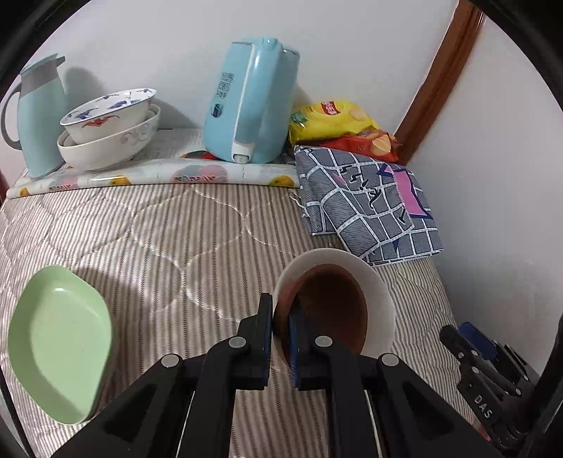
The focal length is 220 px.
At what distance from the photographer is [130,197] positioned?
24.6 centimetres

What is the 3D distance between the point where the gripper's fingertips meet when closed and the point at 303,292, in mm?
17

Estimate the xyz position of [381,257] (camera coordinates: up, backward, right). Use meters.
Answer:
(-0.018, -0.296, 0.153)

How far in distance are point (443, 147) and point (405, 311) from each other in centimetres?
43.3

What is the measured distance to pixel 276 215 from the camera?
0.294 m

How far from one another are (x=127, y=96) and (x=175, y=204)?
282 mm

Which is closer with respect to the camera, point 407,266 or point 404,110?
point 407,266

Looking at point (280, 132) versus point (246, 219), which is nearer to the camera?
point (246, 219)

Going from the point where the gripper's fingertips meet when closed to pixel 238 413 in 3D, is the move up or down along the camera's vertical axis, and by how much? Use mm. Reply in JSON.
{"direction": "down", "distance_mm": 115}

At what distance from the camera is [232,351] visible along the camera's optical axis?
7.2cm

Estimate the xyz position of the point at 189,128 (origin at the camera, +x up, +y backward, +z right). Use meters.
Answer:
(0.243, -0.379, -0.186)

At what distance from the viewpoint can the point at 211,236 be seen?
24.9 cm

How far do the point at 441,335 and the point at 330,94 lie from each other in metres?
0.485

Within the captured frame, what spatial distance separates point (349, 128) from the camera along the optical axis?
0.346m

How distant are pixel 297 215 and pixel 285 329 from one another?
8.74 inches

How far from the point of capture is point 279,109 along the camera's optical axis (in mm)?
277

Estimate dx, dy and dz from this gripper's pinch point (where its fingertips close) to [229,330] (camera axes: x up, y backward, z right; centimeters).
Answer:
(-4.8, -6.3, -4.7)

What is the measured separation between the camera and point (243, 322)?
0.095 meters

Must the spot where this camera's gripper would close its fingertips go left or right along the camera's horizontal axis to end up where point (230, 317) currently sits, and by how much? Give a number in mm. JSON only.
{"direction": "left", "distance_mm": 47}

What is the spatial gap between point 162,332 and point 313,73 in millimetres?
504

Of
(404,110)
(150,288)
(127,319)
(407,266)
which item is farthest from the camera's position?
(404,110)

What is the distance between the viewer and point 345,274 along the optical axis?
0.128 meters

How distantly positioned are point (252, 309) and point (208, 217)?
0.418ft

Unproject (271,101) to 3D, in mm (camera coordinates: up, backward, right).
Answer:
(201, -257, -9)

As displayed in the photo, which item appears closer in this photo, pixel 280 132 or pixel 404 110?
pixel 280 132

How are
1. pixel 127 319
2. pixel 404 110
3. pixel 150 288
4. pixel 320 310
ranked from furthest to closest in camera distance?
1. pixel 404 110
2. pixel 150 288
3. pixel 127 319
4. pixel 320 310

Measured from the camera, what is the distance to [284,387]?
17.2cm
